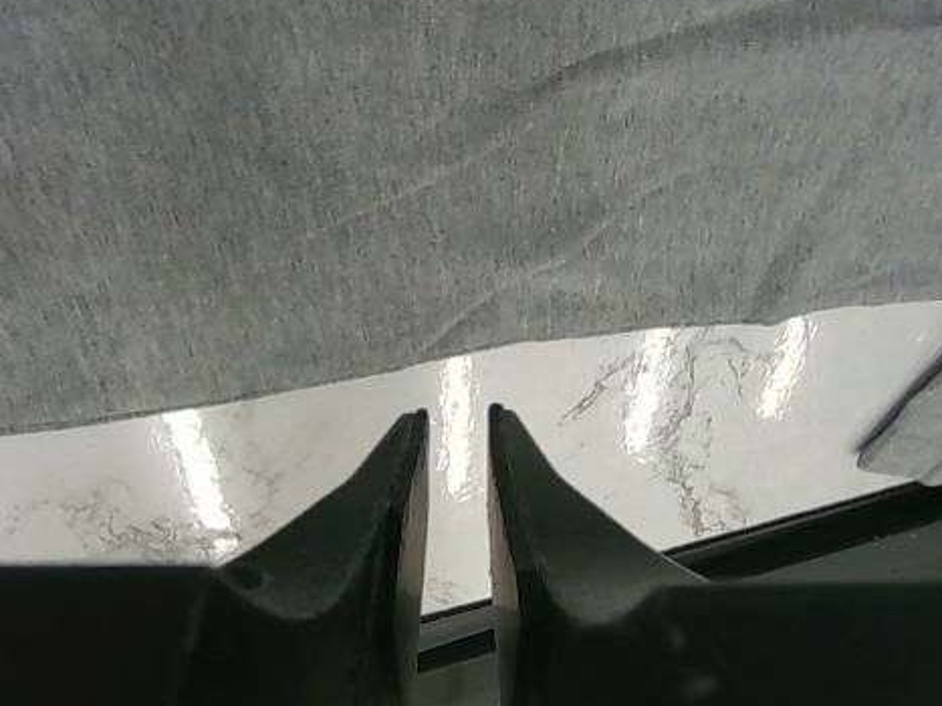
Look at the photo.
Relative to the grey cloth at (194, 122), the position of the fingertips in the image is lower.
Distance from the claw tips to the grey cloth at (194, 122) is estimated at 3.0 in.
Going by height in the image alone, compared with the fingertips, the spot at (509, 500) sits lower.
